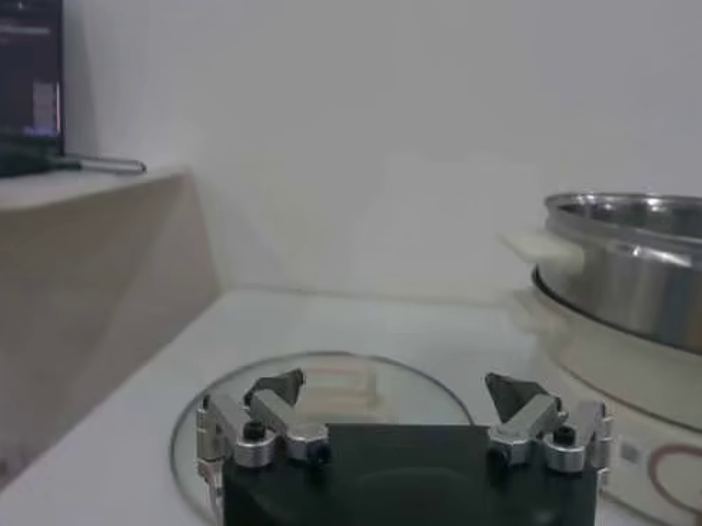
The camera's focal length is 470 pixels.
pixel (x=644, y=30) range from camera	618mm
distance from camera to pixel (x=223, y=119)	728mm
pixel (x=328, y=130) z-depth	713mm
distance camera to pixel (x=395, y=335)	648mm
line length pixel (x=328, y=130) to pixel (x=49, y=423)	794mm
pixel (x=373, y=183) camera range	726mm
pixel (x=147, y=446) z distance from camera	453mm
